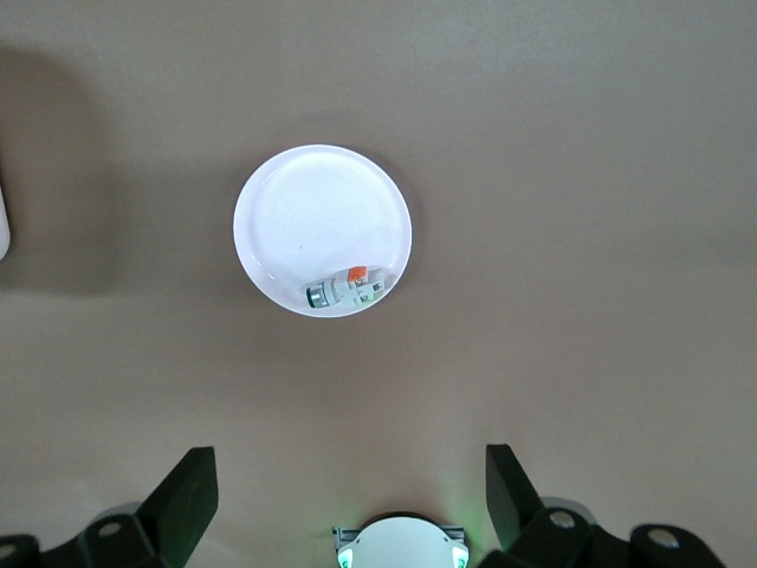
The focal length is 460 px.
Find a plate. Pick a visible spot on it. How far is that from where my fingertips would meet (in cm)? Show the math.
Where the fingertips would meet: at (351, 452), depth ≈ 16.4 cm
Plate: at (319, 212), depth ≈ 47.4 cm
Ahead = object depth − fingertip depth = 47.4 − 16.4 = 31.0 cm
Right of the fingertips ≈ -5.3 cm
Down from the fingertips ≈ -13.6 cm
Total distance = √(ahead² + right² + down²) = √(31.0² + (-5.3)² + (-13.6)²) = 34.3 cm
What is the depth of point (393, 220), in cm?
47.4
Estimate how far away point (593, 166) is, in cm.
45.6
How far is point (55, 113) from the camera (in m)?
0.448
